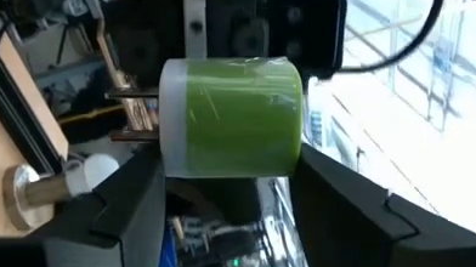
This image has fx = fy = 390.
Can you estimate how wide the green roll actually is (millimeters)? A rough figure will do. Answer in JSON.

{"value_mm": 35}

